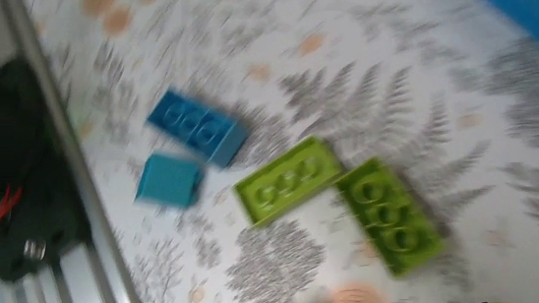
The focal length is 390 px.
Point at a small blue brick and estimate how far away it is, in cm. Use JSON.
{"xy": [169, 182], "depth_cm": 25.0}
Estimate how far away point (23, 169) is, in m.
0.287
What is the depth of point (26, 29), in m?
0.365
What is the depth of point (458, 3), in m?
0.266
